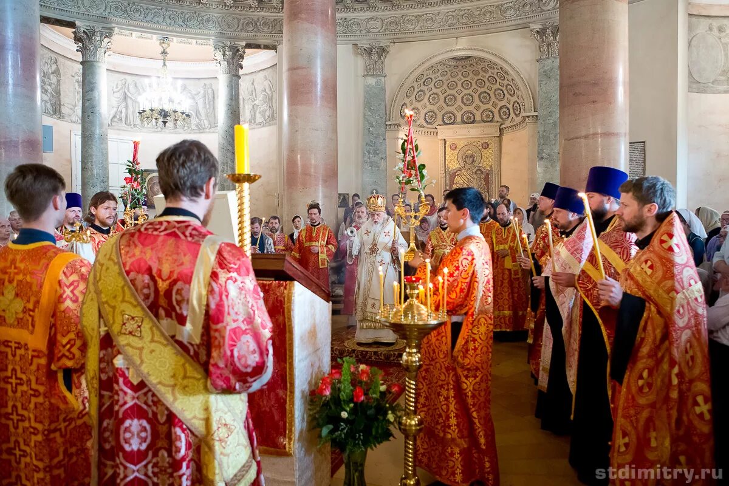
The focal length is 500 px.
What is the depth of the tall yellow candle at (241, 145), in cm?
187.4
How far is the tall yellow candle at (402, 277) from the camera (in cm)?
280.3
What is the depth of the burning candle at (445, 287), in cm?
309.0
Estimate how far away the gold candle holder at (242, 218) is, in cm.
199.3
